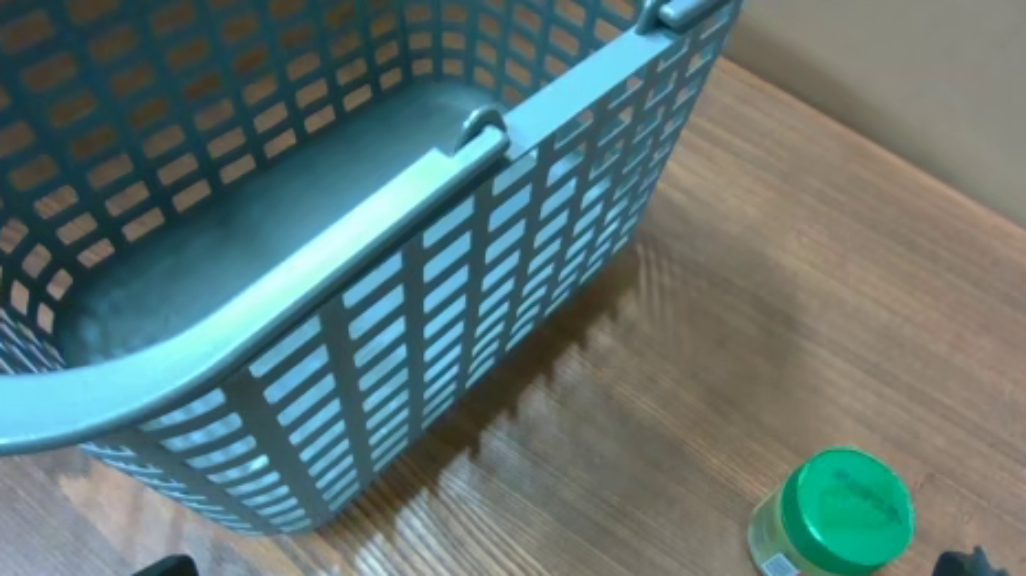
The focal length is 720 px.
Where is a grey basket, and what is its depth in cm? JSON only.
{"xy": [261, 171], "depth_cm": 53.0}
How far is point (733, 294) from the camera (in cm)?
55.6
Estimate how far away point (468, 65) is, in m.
0.585
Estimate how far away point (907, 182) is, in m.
0.647
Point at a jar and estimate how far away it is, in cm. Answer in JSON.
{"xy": [835, 524], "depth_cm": 37.6}
